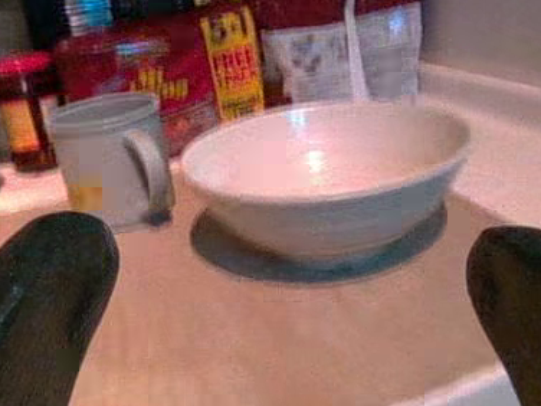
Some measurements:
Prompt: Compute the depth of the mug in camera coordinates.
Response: 36.5 cm

